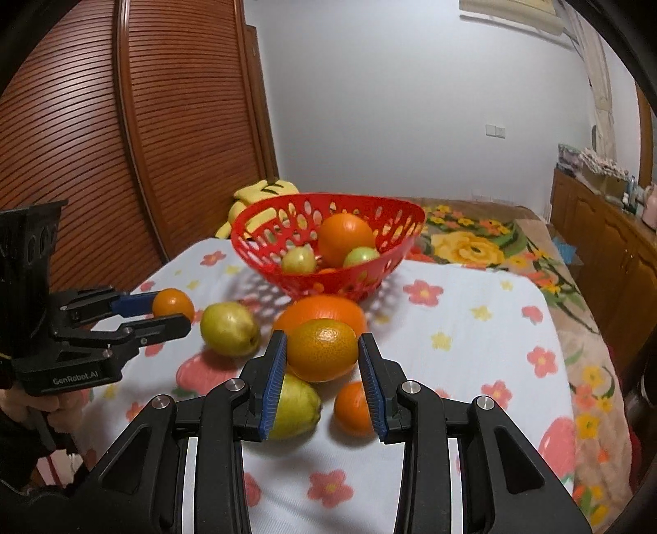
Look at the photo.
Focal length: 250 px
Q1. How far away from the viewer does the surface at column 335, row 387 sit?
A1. approx. 8.8 inches

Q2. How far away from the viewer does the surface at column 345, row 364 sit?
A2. approx. 4.3 inches

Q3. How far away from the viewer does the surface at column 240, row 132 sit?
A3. approx. 42.5 inches

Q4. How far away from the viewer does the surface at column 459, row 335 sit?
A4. approx. 9.8 inches

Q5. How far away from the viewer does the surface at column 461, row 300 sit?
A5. approx. 11.5 inches

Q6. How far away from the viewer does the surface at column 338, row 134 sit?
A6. approx. 76.7 inches

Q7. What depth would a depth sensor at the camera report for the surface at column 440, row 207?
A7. approx. 47.8 inches

